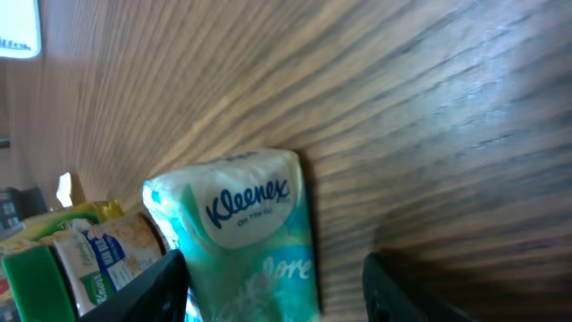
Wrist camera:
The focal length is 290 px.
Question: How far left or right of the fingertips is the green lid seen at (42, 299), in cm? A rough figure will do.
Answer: left: 14

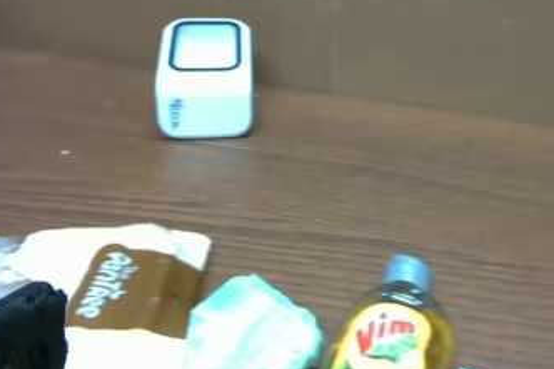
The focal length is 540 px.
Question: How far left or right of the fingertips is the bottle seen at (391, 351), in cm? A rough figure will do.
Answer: right: 2

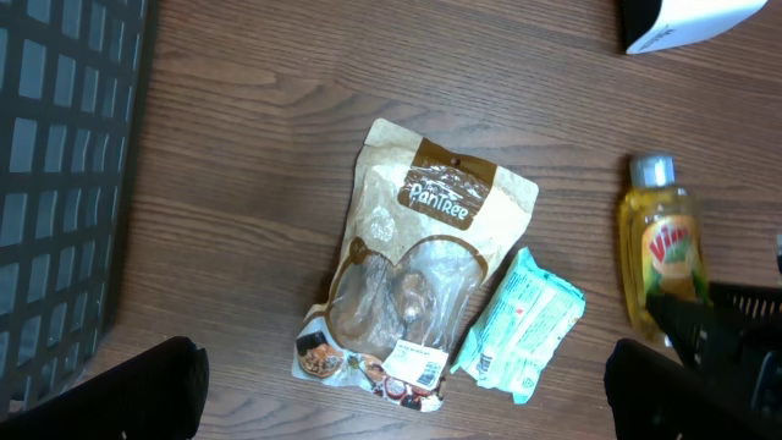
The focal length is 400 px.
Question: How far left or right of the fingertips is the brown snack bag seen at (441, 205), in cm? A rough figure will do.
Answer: right: 4

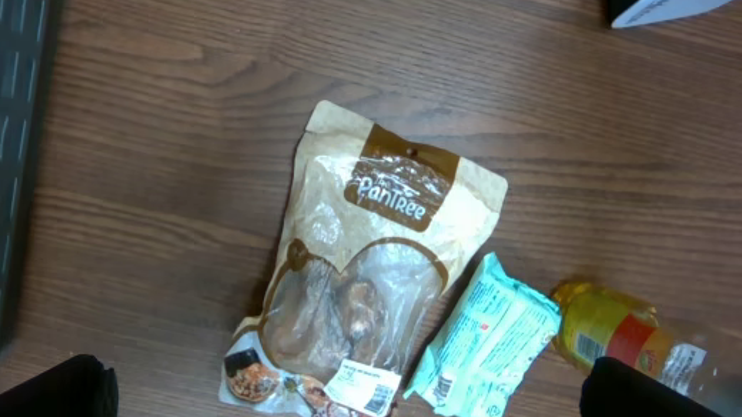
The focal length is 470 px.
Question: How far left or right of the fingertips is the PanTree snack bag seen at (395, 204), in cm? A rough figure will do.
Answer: right: 4

